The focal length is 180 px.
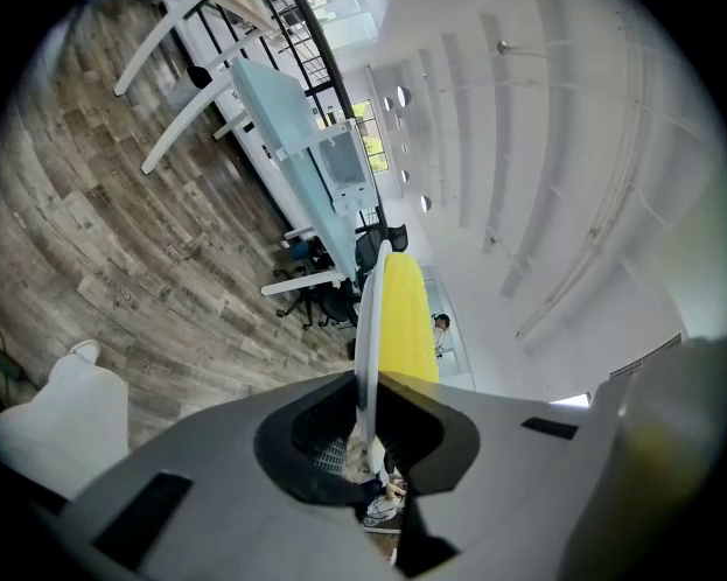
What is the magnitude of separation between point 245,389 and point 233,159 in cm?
172.4

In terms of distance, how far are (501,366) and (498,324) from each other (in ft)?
3.367

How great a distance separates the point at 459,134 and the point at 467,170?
0.986 meters

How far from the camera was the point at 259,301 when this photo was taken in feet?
3.968

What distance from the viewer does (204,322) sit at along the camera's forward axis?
2.508 feet

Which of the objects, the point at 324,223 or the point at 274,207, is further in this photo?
the point at 274,207

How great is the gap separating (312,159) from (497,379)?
192.15 inches

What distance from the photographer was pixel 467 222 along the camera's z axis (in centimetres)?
487.9

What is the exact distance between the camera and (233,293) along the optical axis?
3.273 feet

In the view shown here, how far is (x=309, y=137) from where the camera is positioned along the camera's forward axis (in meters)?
0.401

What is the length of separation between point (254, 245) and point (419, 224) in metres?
6.099

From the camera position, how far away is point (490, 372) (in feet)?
11.010

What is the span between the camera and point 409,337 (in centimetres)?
11.2

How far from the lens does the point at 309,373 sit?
5.381 ft

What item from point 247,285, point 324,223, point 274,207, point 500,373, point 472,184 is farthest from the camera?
point 472,184

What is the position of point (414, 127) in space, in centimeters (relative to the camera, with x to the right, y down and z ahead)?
(174.2, -545.9, 452.9)

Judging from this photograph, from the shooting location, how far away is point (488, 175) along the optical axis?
10.355ft

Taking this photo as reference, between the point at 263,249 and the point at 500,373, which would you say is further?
the point at 500,373

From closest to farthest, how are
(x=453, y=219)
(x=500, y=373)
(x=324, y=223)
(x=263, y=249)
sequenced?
(x=324, y=223) → (x=263, y=249) → (x=500, y=373) → (x=453, y=219)

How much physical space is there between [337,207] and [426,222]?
20.617ft

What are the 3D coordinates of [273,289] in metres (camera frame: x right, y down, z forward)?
(-0.665, -0.003, 1.223)

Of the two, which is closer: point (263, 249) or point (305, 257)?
point (263, 249)

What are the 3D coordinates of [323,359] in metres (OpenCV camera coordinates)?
(-0.462, 0.814, 1.959)
